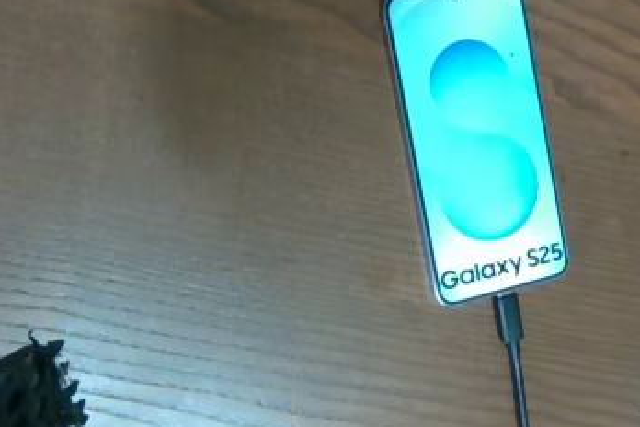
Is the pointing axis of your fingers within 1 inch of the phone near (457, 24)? no
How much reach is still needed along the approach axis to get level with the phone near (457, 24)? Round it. Approximately 0.21 metres.
